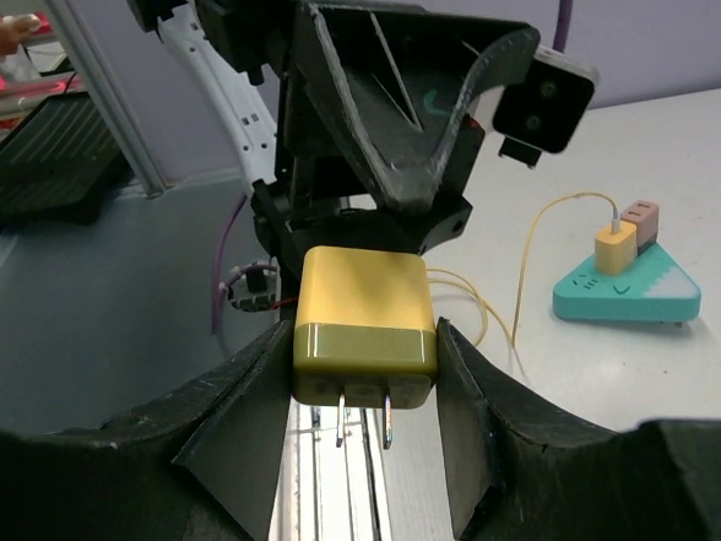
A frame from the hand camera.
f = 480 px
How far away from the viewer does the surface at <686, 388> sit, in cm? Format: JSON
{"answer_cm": 42.9}
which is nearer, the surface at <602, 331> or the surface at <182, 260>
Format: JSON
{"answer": "surface at <602, 331>"}
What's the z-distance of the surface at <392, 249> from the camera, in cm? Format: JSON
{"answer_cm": 21.0}
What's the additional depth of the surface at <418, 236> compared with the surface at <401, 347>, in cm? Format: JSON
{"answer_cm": 8.8}
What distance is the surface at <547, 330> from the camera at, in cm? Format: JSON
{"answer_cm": 49.9}
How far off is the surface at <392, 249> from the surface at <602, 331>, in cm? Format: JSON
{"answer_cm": 37.1}
